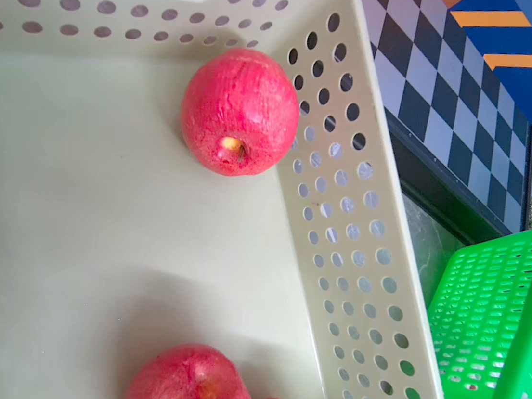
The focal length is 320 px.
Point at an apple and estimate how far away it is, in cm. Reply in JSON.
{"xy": [239, 117], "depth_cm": 15.2}
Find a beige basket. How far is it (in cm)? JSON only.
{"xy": [20, 241], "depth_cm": 14.8}
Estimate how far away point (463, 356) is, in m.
0.226
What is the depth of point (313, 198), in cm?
20.5
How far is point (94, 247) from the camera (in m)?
0.164
